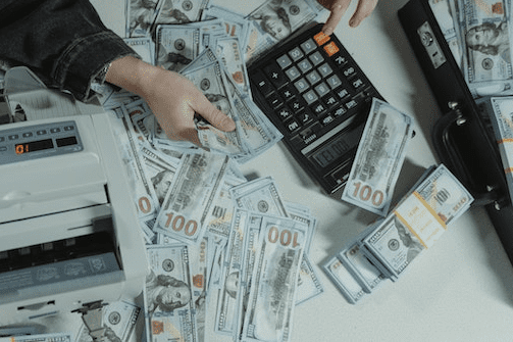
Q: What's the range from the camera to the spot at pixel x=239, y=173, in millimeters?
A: 1227mm
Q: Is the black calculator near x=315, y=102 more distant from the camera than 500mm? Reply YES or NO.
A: YES
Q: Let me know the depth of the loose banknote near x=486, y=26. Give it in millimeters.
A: 1263mm
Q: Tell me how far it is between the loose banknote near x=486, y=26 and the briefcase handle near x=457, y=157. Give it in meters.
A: 0.17m
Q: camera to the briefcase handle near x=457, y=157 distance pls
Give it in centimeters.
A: 126cm
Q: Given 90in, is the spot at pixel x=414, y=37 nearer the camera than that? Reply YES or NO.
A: YES
